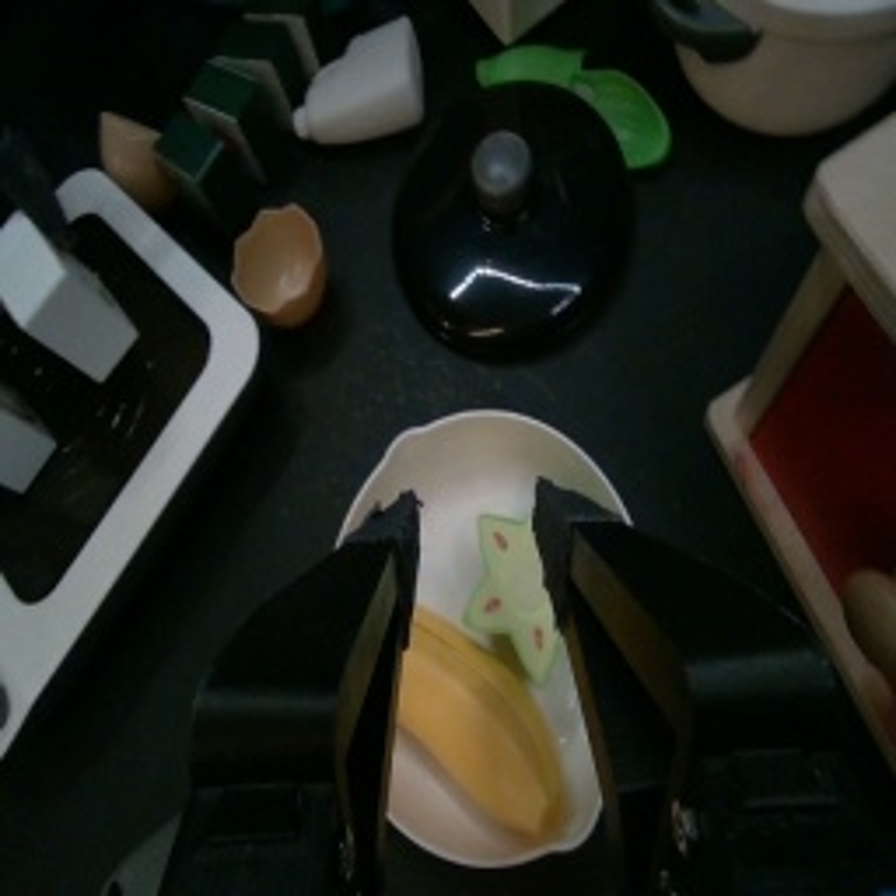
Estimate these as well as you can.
Input: Depth reading at the pale green star-fruit slice (cm)? Leave out the unit.
Output: 19.4
Input: Is the breadth of the knob smaller than 1 centimetre?
Output: nope
Input: Who is nearer to the camera, the yellow banana or the knob?
Output: yellow banana
